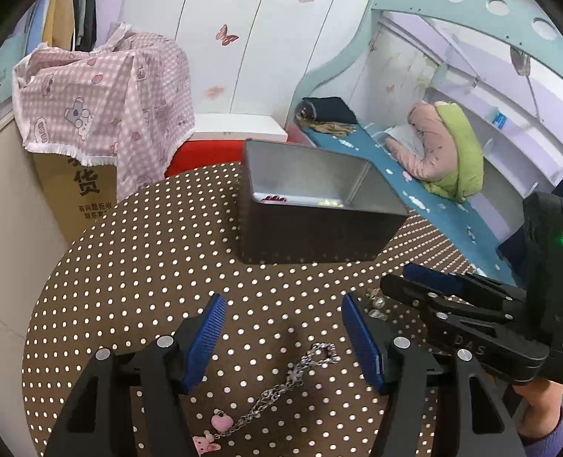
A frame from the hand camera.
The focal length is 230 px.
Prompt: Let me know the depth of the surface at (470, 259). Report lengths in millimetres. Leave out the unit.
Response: 815

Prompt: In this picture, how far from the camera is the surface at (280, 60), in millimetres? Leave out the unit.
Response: 1103

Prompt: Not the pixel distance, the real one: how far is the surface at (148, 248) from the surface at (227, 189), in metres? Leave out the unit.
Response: 0.112

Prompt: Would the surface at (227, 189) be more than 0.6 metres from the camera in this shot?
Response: nope

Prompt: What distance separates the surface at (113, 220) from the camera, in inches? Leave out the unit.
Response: 7.1

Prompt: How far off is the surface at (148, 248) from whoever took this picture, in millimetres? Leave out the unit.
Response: 174

